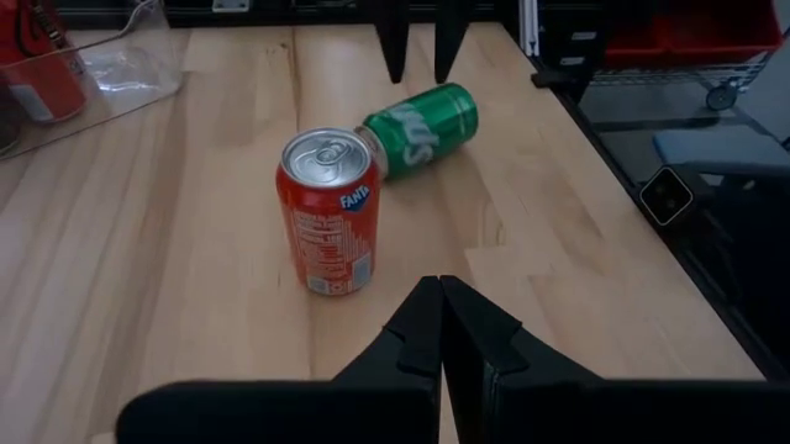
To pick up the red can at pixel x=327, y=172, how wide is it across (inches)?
About 2 in
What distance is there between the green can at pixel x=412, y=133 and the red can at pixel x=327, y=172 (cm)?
About 16 cm
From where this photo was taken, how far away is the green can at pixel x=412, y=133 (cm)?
About 37 cm
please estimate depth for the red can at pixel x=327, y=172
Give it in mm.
About 227 mm
